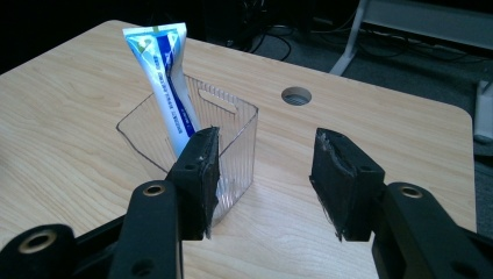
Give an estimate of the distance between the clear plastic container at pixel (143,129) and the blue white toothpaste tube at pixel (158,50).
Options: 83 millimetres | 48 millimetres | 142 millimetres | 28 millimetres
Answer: 83 millimetres
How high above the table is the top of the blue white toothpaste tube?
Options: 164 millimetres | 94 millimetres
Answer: 164 millimetres
